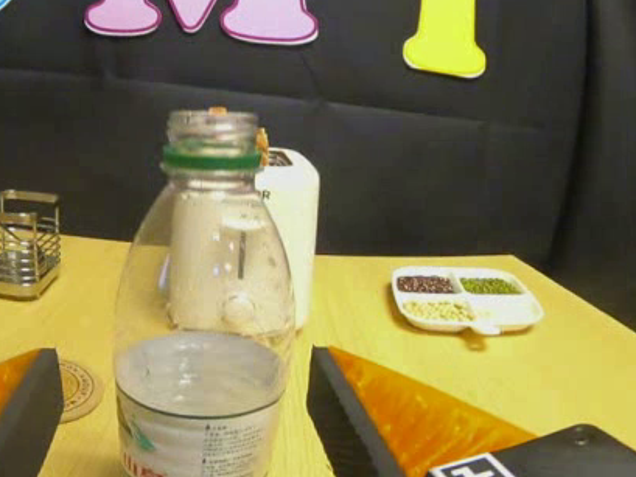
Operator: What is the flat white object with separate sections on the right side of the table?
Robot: It is a divided dish holding different beans or grains.
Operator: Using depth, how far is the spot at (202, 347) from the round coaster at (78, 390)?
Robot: about 220 millimetres
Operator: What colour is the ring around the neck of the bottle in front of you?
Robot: The ring around the bottle's neck is green.
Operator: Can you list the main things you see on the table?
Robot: Clear bottle, white container, divided dish, metal rack, round coaster
